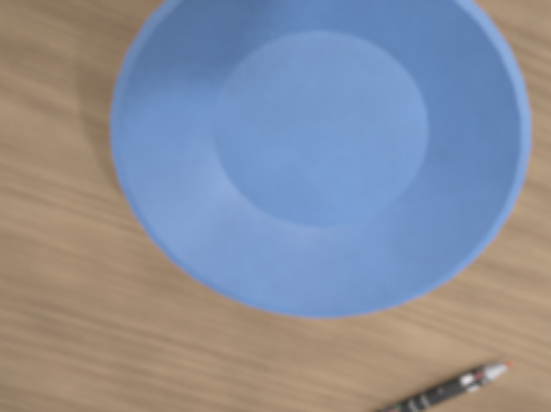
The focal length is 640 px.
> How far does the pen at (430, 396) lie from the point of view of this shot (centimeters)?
Its depth is about 30.3 centimeters.
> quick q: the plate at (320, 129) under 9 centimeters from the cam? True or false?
false
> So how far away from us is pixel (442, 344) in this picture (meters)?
Looks like 0.293 meters.
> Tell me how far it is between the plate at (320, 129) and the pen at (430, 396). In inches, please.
Around 6.0 inches, point to point.
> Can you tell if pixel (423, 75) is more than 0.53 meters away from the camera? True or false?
false
